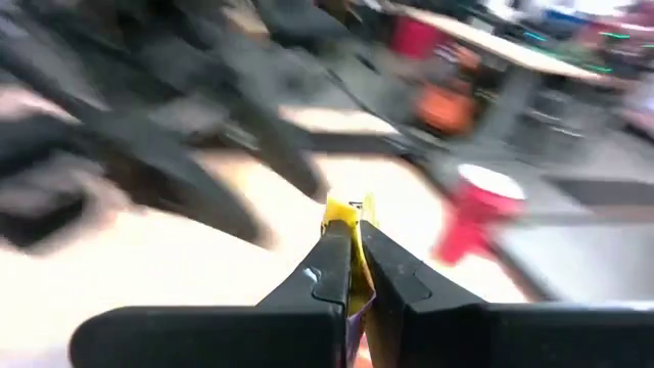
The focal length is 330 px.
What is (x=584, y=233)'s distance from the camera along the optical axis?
2.25 meters

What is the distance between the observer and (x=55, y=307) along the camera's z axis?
0.29 m

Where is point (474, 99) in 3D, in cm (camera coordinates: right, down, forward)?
(129.9, -71.7, 289.0)

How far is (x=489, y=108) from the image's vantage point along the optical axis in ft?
9.54

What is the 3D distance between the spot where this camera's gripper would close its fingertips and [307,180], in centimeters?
4.4

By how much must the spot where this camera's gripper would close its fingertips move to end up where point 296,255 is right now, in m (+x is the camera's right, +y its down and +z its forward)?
(-0.045, 0.069, 0.293)

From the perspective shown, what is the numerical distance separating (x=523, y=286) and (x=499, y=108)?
105.52 inches

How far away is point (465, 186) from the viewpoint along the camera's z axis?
1.296 ft

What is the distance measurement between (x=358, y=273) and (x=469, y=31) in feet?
11.88

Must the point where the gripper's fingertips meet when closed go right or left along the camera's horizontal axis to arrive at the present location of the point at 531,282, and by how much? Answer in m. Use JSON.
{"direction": "right", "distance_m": 0.257}

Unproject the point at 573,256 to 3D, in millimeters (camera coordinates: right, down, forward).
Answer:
(1515, 451, 2013)

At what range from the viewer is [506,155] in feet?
9.96

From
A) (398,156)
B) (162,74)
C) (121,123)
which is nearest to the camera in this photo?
(121,123)

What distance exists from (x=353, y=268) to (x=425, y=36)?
4528 mm

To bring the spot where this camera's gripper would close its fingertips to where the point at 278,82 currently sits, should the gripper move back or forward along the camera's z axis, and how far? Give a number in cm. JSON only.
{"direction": "forward", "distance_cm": 6.1}

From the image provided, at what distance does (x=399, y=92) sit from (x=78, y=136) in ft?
11.99

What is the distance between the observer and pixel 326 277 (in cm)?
6.8

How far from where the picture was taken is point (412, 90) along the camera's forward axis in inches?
141.79

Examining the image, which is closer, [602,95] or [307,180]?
[307,180]

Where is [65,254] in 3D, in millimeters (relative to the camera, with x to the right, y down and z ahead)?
(-267, 74, 341)

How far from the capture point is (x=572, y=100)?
301.9 cm

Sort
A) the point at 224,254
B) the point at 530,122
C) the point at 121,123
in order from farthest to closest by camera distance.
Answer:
the point at 530,122, the point at 224,254, the point at 121,123

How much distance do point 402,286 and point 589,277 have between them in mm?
2380

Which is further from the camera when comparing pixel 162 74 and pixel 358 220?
pixel 162 74

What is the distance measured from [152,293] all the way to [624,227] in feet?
10.39

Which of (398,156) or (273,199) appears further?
(398,156)

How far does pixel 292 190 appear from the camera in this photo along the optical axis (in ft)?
1.68
